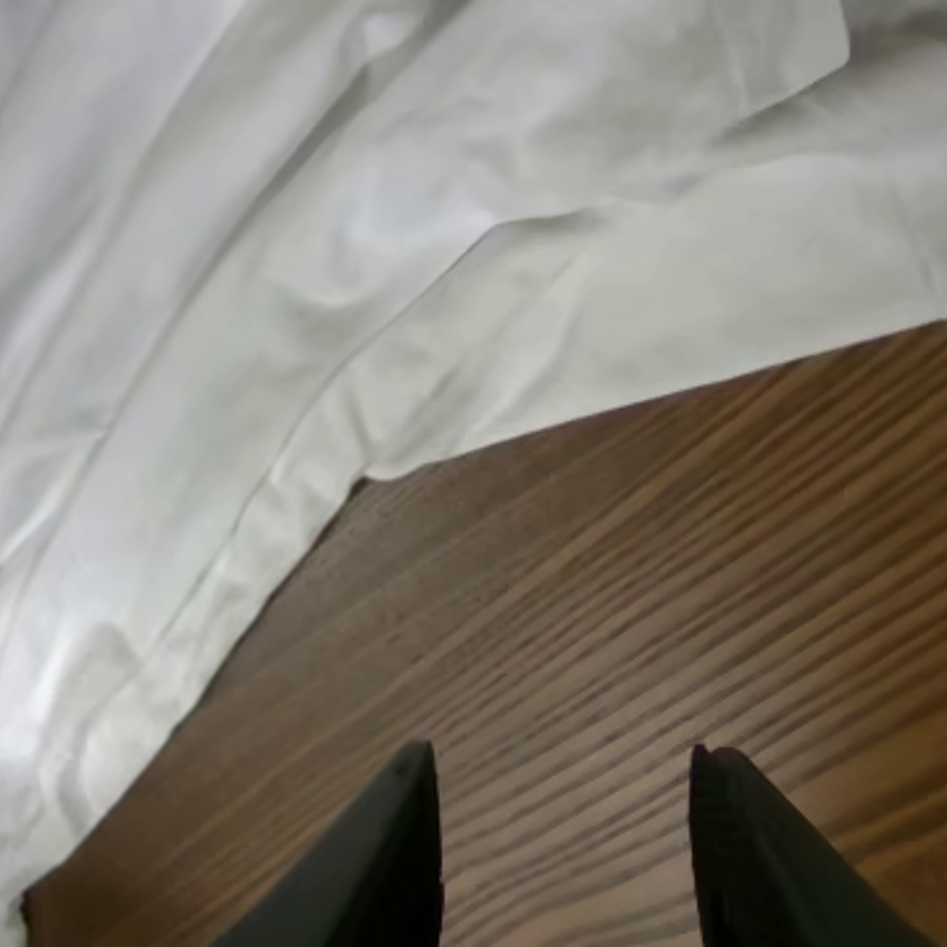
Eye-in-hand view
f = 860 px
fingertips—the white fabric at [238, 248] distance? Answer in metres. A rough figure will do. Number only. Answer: 0.18
